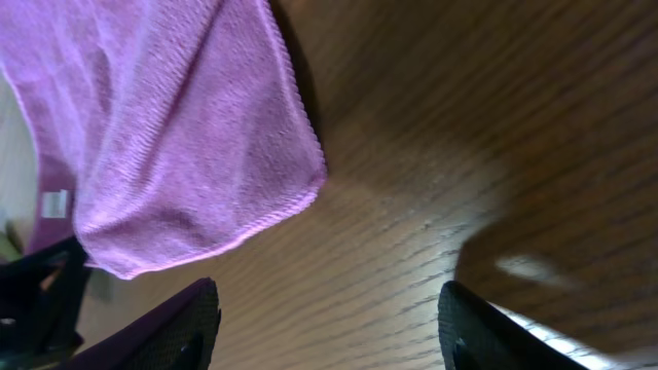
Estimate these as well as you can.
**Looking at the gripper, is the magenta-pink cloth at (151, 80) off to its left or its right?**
Left

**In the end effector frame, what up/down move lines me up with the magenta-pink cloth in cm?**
Up: 5.4 cm

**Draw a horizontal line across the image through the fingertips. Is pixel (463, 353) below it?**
Yes

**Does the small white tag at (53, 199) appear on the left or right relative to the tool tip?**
Left

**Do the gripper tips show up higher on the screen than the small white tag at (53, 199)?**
No

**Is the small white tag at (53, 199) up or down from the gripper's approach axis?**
Down

